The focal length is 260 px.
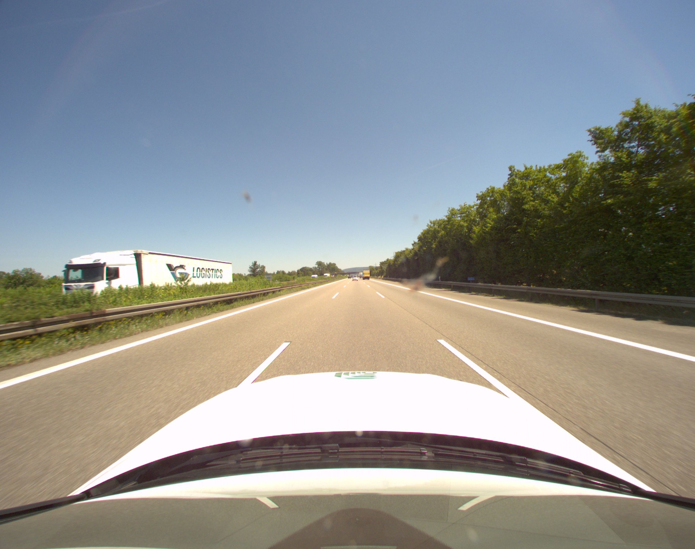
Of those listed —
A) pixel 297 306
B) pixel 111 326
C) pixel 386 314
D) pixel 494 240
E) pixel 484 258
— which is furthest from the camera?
pixel 484 258

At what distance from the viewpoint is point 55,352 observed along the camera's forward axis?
5361 millimetres

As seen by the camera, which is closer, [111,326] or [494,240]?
[111,326]

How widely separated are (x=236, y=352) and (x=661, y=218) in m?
16.2

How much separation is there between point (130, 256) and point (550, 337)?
78.5 feet

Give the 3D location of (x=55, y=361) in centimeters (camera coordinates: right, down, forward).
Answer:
(-558, 164, 489)

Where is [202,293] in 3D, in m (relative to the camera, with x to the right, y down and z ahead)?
(-6.95, 0.95, 12.02)

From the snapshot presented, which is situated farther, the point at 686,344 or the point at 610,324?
the point at 610,324

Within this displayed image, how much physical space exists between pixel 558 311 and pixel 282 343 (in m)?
10.5

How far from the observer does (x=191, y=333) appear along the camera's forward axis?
7310 mm

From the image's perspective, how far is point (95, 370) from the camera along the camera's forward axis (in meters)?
4.45

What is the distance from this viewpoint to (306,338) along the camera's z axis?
623cm

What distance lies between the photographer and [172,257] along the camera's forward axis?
21.7 meters

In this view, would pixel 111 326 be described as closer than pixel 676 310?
Yes

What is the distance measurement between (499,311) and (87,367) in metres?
12.2

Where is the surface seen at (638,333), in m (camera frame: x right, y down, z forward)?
(7.05, 1.46, 6.40)

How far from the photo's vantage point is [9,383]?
388 cm

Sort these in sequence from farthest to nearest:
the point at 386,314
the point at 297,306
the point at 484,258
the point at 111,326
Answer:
1. the point at 484,258
2. the point at 297,306
3. the point at 386,314
4. the point at 111,326

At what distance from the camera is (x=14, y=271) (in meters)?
28.7

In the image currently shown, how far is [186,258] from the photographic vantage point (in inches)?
921

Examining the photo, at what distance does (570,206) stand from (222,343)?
1785 centimetres

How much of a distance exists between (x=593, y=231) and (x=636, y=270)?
2.96 metres

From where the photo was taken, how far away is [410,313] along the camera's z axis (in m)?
10.2
